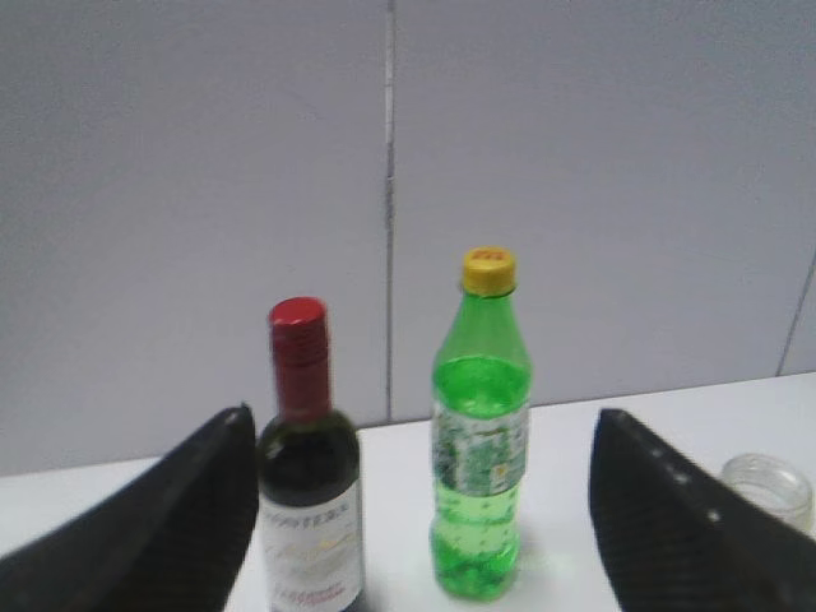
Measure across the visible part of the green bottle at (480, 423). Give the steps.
Real span ≈ 5.7 cm
Edge pixels: (433, 423), (528, 425)
Span in the image = √((528 − 433)² + (425 − 423)²) = 95 px
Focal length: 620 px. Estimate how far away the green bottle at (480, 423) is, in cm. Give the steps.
Depth = focal length × real span / span in the image = 620 × 5.7 / 95 = 37.2 cm
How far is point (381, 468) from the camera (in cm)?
55.6
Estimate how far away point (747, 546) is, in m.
0.074
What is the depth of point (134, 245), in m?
0.475
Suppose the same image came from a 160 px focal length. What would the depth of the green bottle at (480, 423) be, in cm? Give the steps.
Depth = focal length × real span / span in the image = 160 × 5.7 / 95 = 9.6 cm
